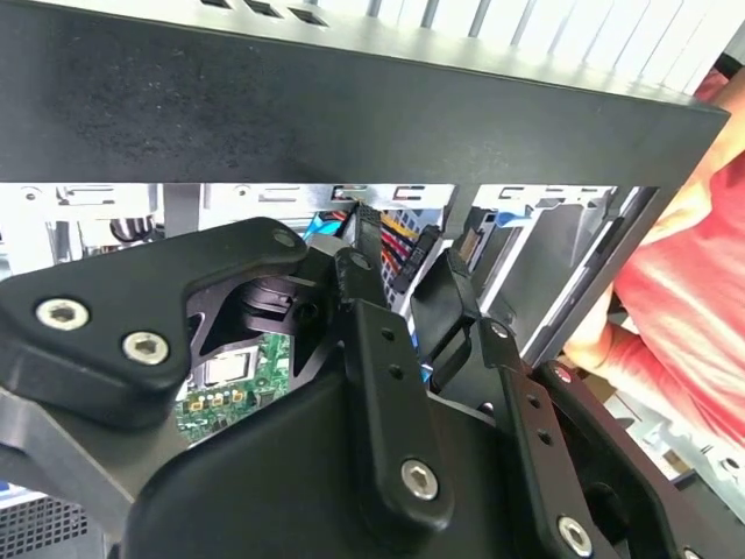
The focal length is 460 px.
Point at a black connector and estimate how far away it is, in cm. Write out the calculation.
Location: (431, 233)
Edges: (396, 291), (435, 226)
Size in the image = √((435 − 396)² + (291 − 226)²) = 76 px
Real size ≈ 2.6 cm
Depth = focal length × real size ÷ size in the image = 460 × 2.6 ÷ 76 = 15.7 cm
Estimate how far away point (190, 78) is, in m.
0.098
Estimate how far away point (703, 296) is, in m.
0.627
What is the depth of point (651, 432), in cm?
191.1
